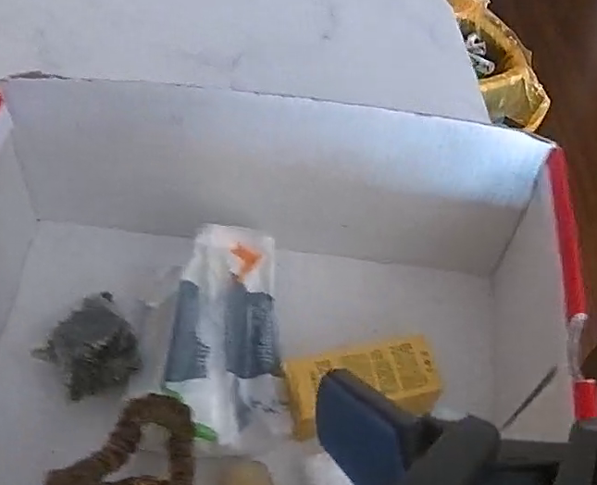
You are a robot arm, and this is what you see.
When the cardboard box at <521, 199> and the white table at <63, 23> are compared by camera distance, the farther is the white table.
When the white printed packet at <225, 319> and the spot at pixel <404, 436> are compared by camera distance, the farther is the white printed packet at <225, 319>.
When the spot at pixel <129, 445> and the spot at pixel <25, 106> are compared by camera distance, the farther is the spot at pixel <25, 106>.
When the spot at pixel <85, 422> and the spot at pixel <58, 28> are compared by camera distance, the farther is the spot at pixel <58, 28>.
